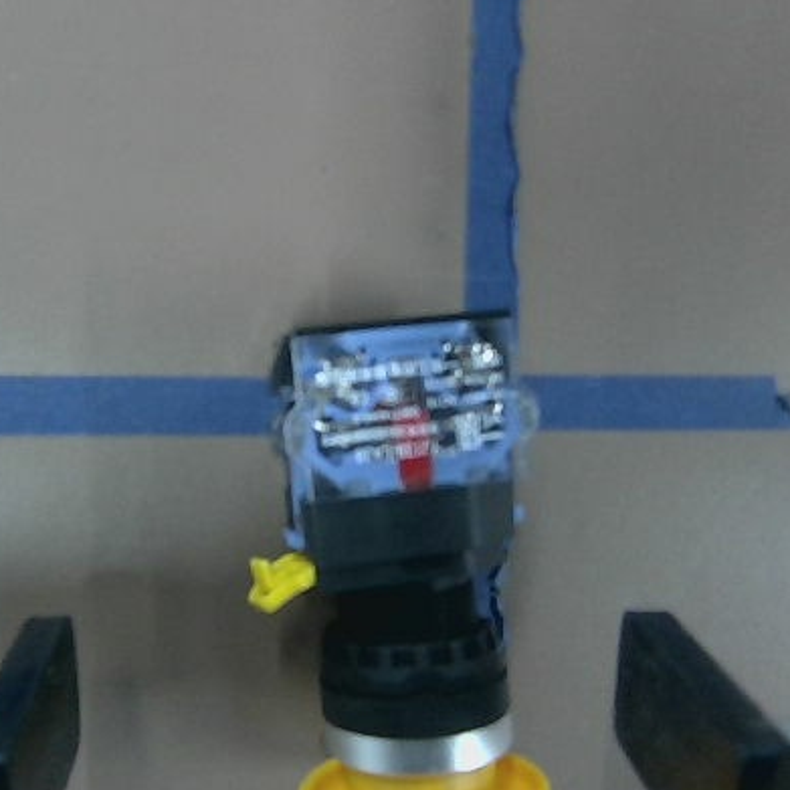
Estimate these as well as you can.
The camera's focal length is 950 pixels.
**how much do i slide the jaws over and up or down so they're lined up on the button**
Right 0.9 centimeters / up 1.8 centimeters.

